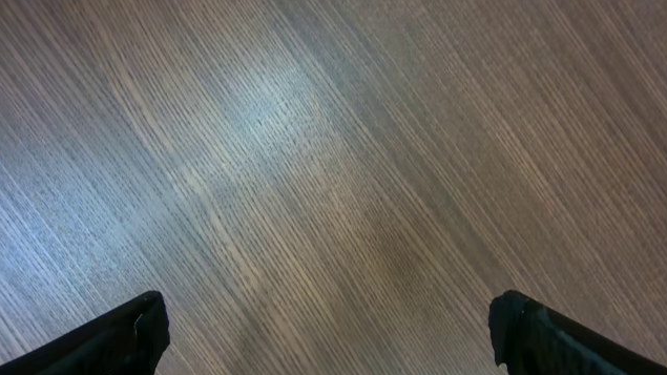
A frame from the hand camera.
Prompt: what is distance of the spot at x=582, y=280 to the camera
Use mm.
Response: 212 millimetres

Prompt: I'd like the distance from the camera to the spot at x=43, y=138. Use mm.
Response: 197 millimetres

Prompt: Camera distance of the spot at x=126, y=286 (mm)?
Response: 199 millimetres

Prompt: 130 millimetres — is the spot at x=236, y=176 closer than that to the camera? Reply YES or NO.
Response: NO

Prompt: Does the gap between the lens and the spot at x=463, y=295 exceed 90 millimetres? Reply YES or NO.
Response: YES

Prompt: Tell me the distance between the spot at x=236, y=176 and the spot at x=582, y=280. Use mm.
Response: 225 millimetres

Prompt: The spot at x=617, y=184: less than 140 millimetres from camera? Reply YES or NO.
Response: NO

Prompt: Given 120 millimetres, is the spot at x=182, y=29 nearer the camera than that? Reply YES or NO.
Response: NO

